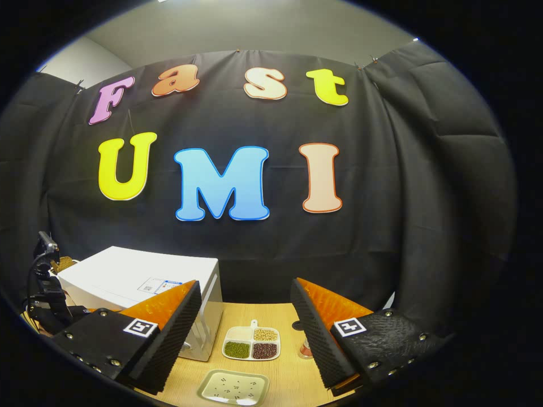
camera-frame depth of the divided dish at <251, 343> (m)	0.356
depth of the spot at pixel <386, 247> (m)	0.595
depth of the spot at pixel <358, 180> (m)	0.667
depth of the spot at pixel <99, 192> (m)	0.508
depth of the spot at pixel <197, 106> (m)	0.576
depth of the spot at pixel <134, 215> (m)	0.552
